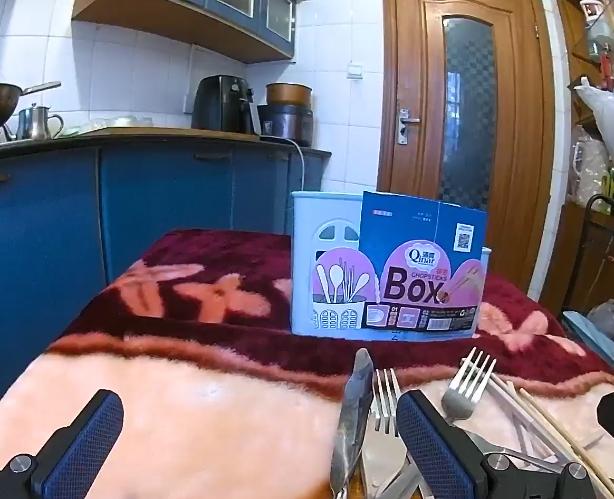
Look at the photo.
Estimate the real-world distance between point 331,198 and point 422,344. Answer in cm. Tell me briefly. approx 14.6 cm
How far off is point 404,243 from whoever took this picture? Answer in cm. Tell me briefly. Depth: 25.1 cm.
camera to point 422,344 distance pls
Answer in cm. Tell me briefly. About 26.5 cm from the camera.
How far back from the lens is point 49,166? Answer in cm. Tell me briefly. 45.3 cm, roughly.
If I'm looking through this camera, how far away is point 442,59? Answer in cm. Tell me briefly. 130.7 cm.
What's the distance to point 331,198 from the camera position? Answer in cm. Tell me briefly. Approximately 25.1 cm.
